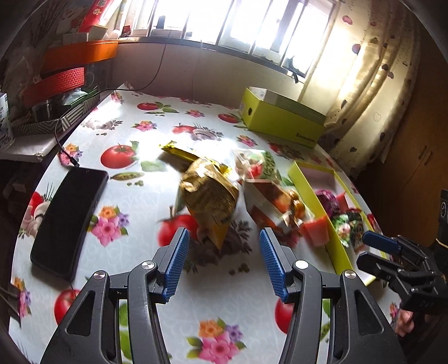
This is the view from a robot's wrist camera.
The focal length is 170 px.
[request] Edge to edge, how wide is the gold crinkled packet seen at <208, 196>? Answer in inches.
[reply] roughly 2.9 in
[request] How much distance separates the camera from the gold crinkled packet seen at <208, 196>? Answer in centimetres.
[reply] roughly 17.6 cm
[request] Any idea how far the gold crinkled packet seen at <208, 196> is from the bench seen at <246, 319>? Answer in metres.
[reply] roughly 0.140 m
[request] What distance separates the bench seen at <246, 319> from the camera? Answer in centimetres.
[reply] roughly 14.1 cm
